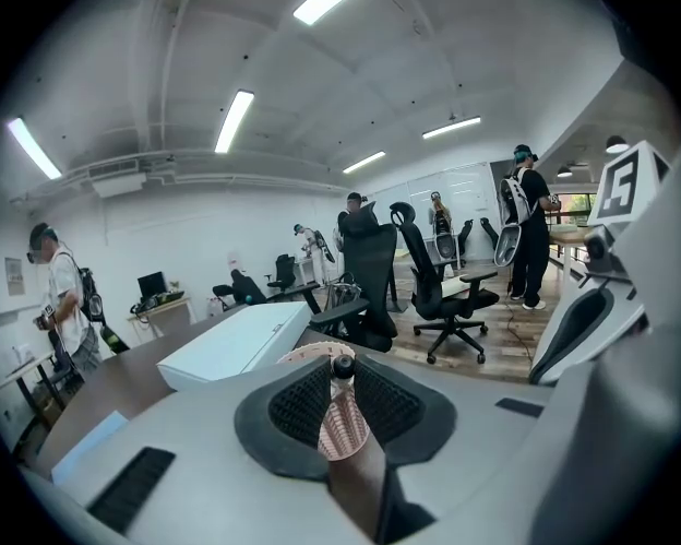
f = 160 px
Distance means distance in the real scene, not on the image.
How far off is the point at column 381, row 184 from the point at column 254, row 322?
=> 533.4 cm
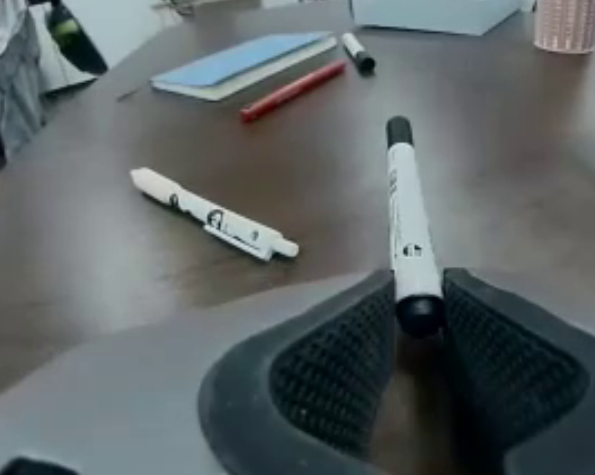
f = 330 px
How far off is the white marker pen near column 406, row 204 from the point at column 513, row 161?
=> 9.4 cm
